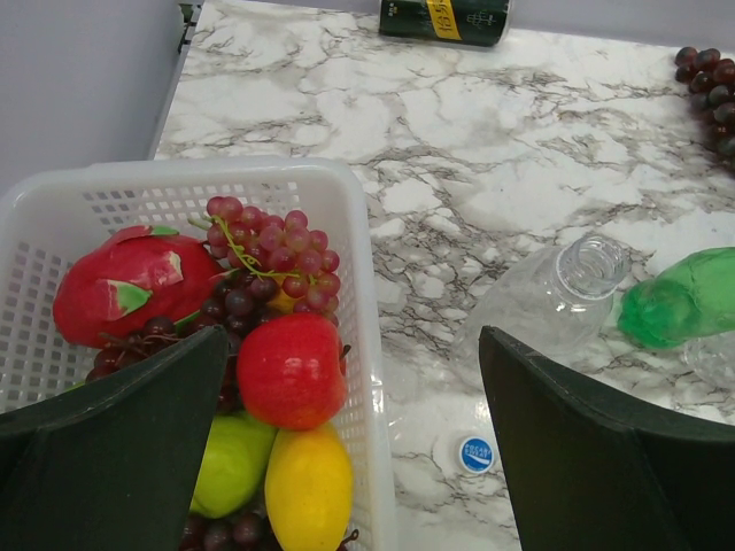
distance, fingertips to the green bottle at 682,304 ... 298 millimeters
